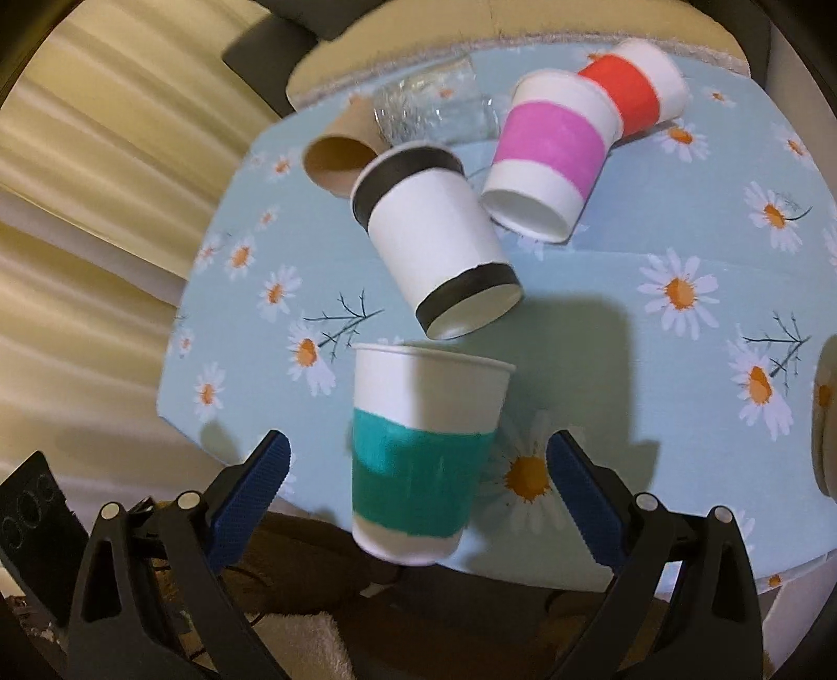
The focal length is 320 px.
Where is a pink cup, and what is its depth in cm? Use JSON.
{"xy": [562, 126], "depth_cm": 12.3}
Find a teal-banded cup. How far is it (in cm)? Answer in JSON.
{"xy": [428, 409], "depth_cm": 10.9}
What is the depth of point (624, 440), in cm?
13.1
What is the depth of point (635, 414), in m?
0.132
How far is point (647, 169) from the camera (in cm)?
15.3
